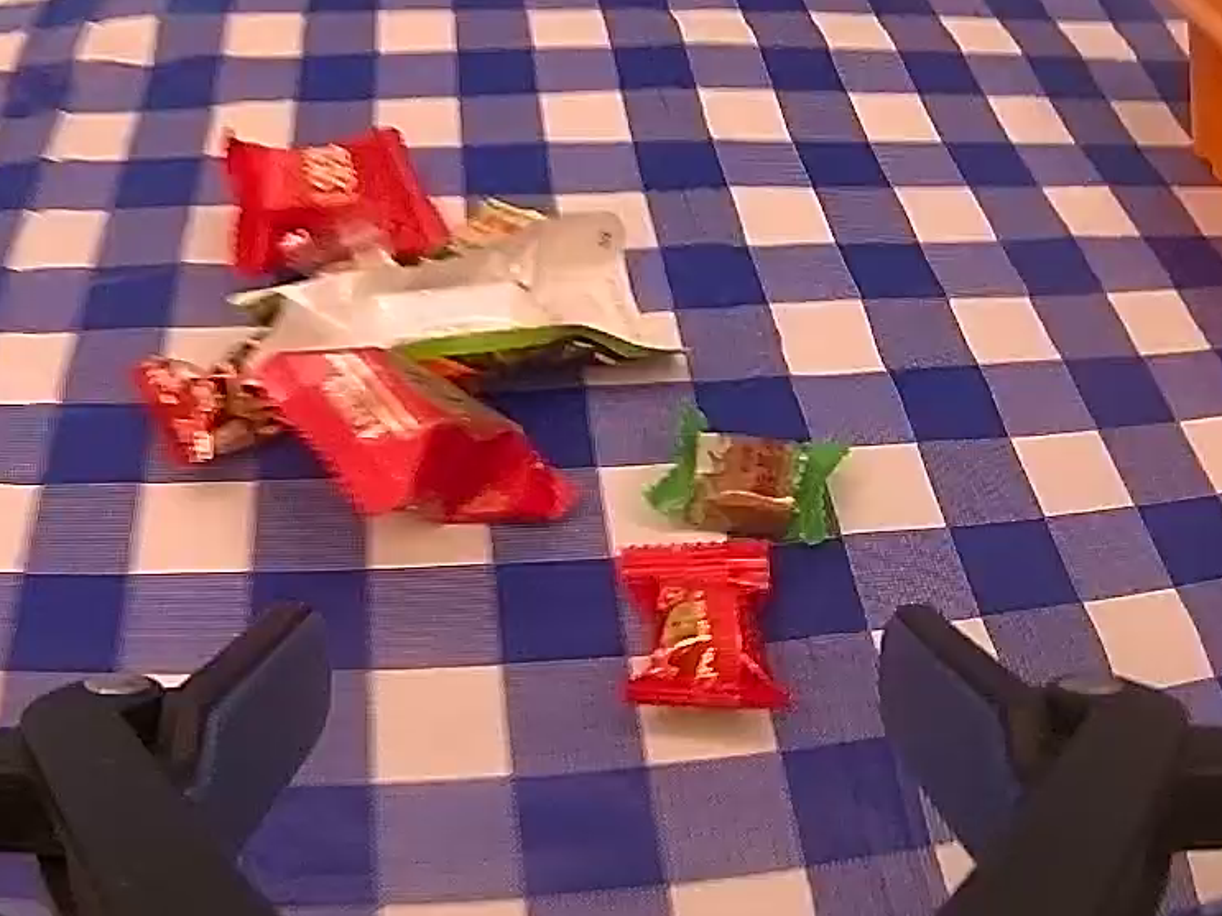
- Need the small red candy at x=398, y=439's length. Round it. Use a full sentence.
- Based on the photo, the length of the small red candy at x=398, y=439 is estimated at 3in.
